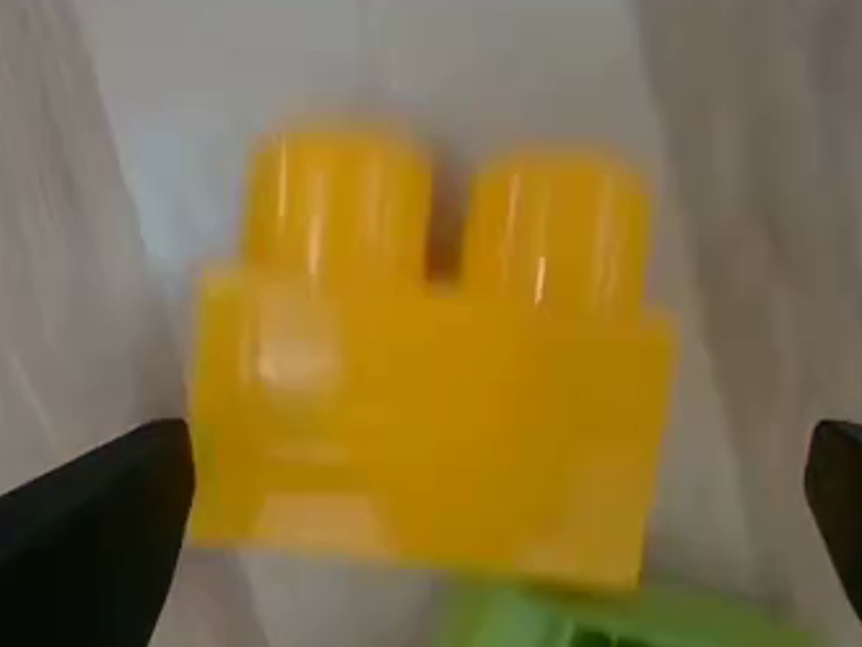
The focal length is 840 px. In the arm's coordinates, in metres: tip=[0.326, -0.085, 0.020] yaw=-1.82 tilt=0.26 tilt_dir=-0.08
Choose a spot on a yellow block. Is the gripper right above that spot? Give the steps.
Yellow block: pixel (432, 398)
Spot straight below the gripper: (514, 463)
Error right in the image ≈ -0.010 m
Error up in the image ≈ 0.009 m
Image right, in the arm's axes = (cos(yaw), sin(yaw)) = (cos(-1.82), sin(-1.82)) = (-0.247, -0.969)
Image up, in the arm's axes = (-sin(yaw), cos(yaw)) = (0.969, -0.247)
Move = error right × image right + error up × image up = -0.010 × (-0.247, -0.969) + 0.009 × (0.969, -0.247) = (0.011, 0.007) m
New position = tip + move = (0.326, -0.085) + (0.011, 0.007) = (0.337, -0.078) m
Length of the move = √(0.011² + 0.007²) = 0.013 m
Lined up (within 0.02 m)? 0.013 < 0.02, so yes
